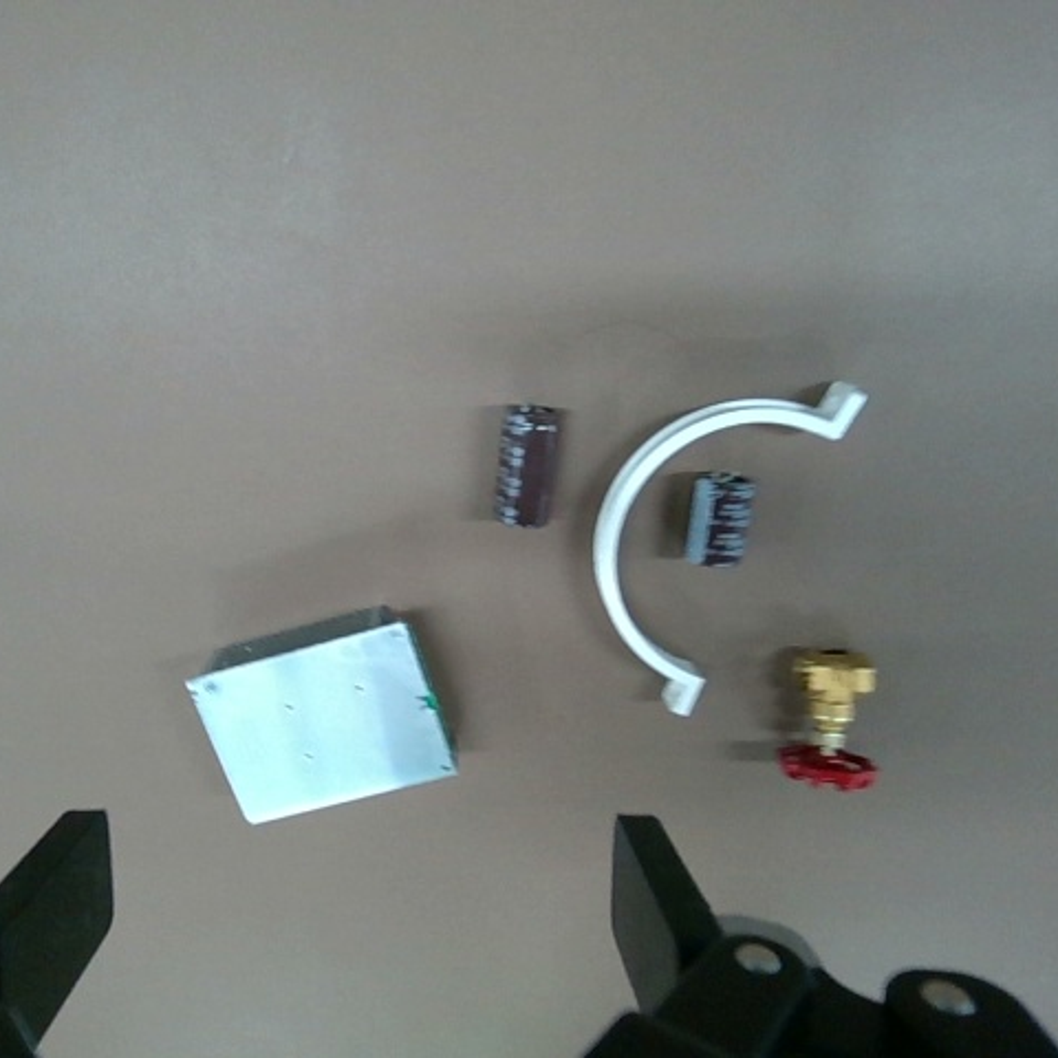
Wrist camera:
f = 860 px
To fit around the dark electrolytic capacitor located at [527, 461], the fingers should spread three centimetres.
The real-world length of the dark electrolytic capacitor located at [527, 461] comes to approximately six centimetres.
